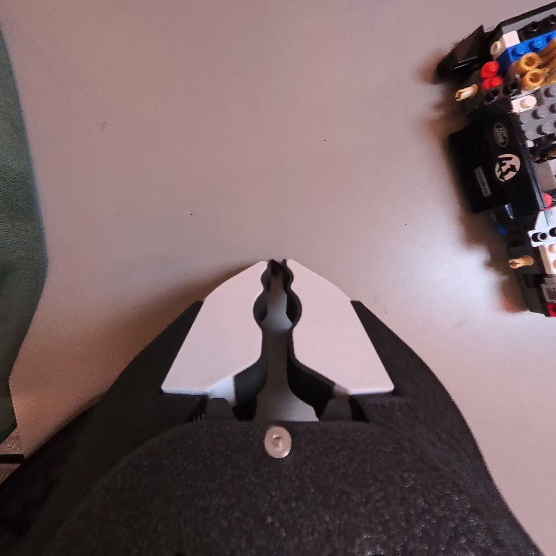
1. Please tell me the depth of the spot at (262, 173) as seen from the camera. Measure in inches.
5.8 in
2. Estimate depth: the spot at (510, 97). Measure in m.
0.113 m
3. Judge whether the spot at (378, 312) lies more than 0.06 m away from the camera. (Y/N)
Y
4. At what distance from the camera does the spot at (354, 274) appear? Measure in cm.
14.3 cm
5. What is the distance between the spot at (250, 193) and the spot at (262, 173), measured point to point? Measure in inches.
0.6 in
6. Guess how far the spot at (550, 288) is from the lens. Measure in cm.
11.8 cm
